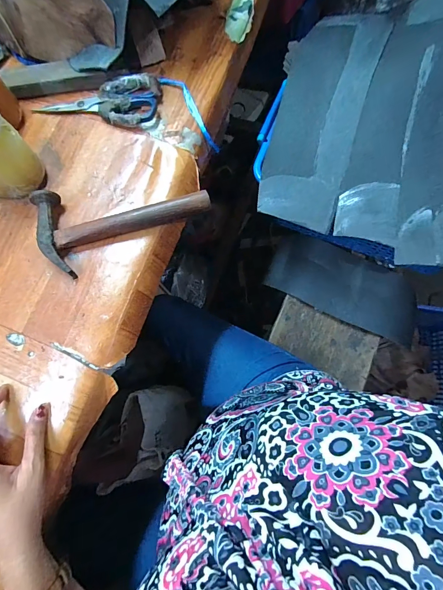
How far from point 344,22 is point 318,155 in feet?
0.821

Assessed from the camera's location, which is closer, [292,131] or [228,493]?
[228,493]

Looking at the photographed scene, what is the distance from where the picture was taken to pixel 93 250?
0.420 m

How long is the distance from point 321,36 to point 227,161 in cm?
75.9

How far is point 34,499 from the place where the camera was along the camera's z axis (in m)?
0.321

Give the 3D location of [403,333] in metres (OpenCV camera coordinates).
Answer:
(0.374, 0.078, 0.706)

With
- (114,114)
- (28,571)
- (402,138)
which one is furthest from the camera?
(402,138)

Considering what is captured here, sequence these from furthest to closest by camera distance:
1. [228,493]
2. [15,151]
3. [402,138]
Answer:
[402,138] → [15,151] → [228,493]

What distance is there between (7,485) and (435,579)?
35.0 cm

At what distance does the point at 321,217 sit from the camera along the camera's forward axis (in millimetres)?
556

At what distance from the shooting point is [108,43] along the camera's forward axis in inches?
17.45

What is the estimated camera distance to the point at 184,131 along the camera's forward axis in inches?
18.30

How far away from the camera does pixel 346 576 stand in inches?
6.66

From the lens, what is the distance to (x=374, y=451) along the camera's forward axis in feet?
0.688

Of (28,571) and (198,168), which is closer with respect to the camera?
(28,571)

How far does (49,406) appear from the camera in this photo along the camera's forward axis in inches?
14.69

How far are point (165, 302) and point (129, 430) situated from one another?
0.780 feet

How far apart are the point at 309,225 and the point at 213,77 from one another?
268 mm

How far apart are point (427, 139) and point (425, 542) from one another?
20.41 inches

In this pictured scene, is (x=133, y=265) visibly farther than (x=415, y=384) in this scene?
No

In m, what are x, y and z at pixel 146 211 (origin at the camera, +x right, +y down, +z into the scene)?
(-0.094, -0.103, 0.410)

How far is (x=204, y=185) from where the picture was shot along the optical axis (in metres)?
1.107

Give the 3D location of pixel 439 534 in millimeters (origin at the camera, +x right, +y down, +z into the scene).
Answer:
(97, 108, 156)
